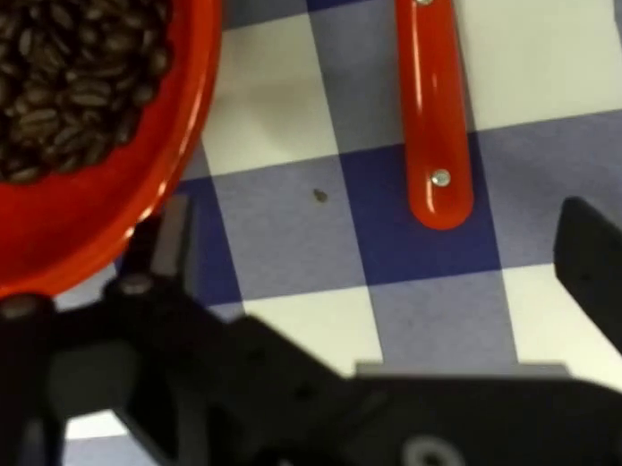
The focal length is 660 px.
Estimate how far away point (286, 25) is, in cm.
19.4
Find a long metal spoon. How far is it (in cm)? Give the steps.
Position in the image: (429, 36)
Opposite edges: (396, 28), (456, 23)
Size in pixels = sqrt((456 - 396)**2 + (28 - 23)**2) = 60 px
Physical size ~ 1.6 cm
Depth = focal length * physical size / size in pixels = 660 * 1.6 / 60 = 17.6 cm
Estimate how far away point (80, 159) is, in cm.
19.3
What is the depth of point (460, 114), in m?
0.182
